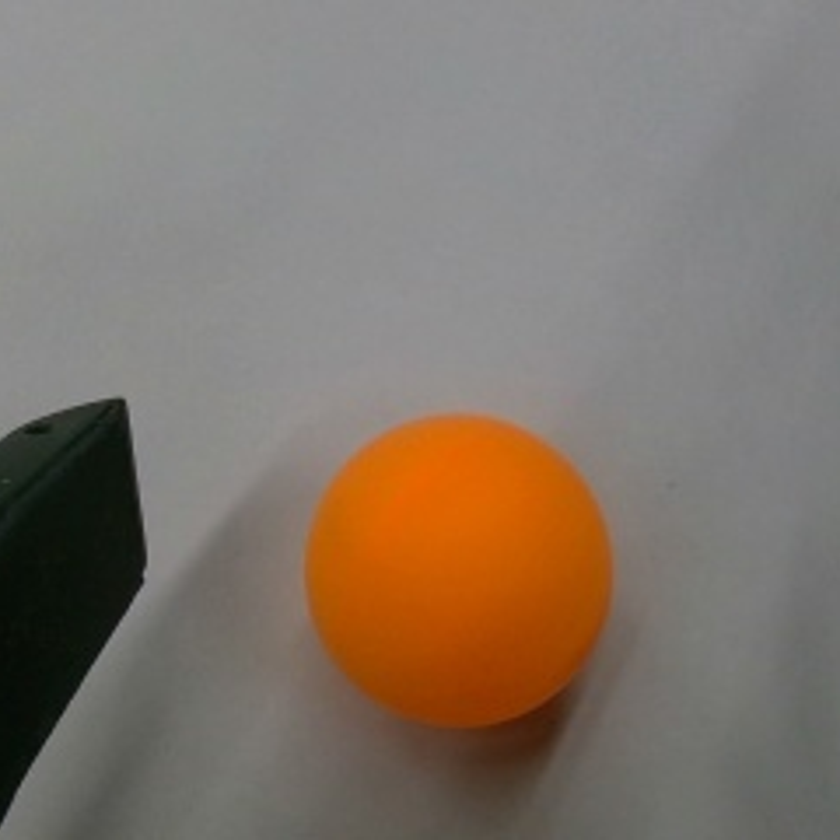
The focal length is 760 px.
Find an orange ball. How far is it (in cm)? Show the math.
Pixel: (460, 554)
Endpoints: (458, 418), (458, 726)
Size in the image = 726 - 418 = 308 px
Real size ≈ 3.8 cm
Distance = focal length · real size / size in the image = 760 · 3.8 / 308 = 9.4 cm
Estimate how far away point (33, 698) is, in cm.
7.0
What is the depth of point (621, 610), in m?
0.122
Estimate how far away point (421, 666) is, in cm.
8.9
